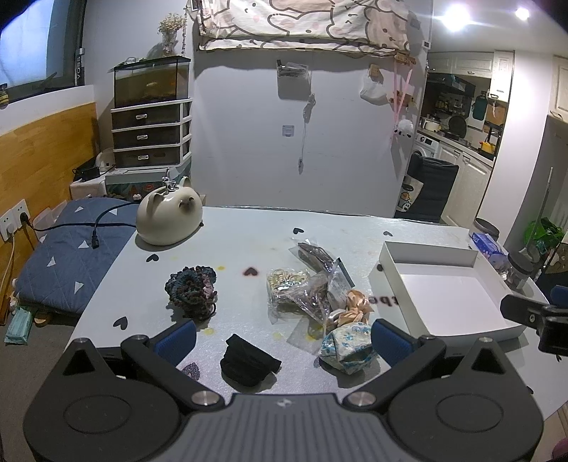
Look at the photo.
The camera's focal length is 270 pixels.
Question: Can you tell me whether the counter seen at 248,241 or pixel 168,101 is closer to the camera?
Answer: The counter seen at 248,241.

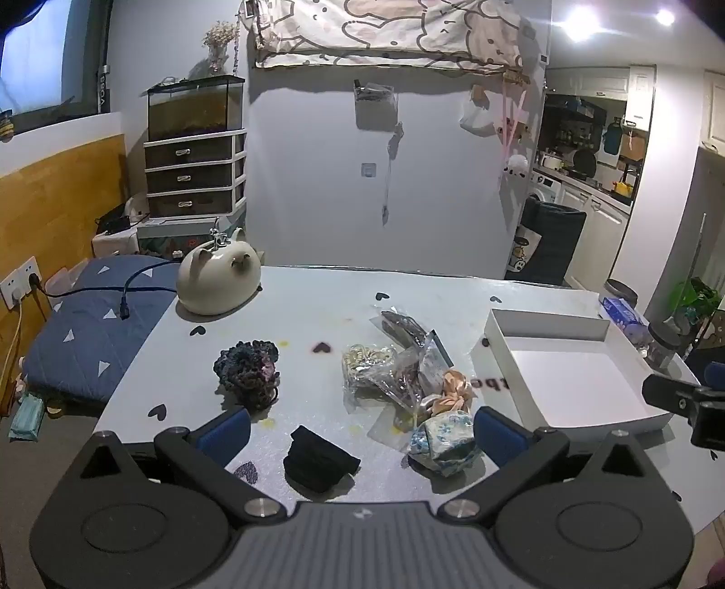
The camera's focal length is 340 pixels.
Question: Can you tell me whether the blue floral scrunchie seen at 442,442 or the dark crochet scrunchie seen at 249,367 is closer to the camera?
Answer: The blue floral scrunchie.

